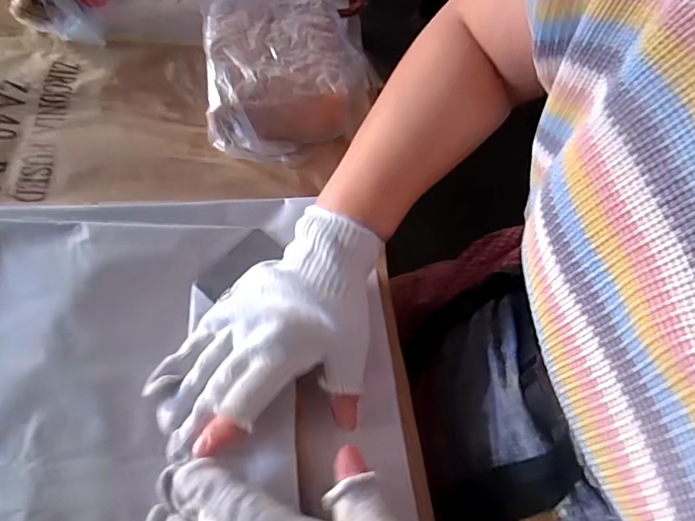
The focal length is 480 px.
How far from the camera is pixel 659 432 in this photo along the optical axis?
220 millimetres

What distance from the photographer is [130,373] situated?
1.063 feet

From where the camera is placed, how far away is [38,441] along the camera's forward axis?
0.964 ft

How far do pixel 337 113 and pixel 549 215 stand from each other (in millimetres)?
223

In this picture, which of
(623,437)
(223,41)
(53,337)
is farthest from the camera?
(223,41)

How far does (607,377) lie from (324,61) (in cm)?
32.0

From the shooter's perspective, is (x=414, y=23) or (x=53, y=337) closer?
(x=53, y=337)

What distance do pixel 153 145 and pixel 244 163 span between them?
0.276 feet

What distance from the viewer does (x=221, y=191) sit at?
40.8cm

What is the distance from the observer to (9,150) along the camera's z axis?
1.322 ft

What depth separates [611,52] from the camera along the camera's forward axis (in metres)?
0.235

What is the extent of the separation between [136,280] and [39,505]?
0.503 ft

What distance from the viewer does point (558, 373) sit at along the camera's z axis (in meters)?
0.265

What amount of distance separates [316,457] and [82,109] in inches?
14.46

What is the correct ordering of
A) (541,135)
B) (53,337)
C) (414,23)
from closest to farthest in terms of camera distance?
1. (541,135)
2. (53,337)
3. (414,23)

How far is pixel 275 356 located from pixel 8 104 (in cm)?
36.0

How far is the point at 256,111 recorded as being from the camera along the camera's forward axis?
40.4 cm

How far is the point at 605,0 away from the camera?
22.8cm

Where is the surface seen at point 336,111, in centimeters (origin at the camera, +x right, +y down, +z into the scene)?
(-1.1, -13.1, 42.0)

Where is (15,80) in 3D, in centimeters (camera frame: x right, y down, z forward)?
(-31.6, -17.1, 42.9)

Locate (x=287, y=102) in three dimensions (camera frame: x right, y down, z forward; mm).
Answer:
(-51, -132, 395)

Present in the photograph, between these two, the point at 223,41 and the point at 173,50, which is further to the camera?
the point at 173,50
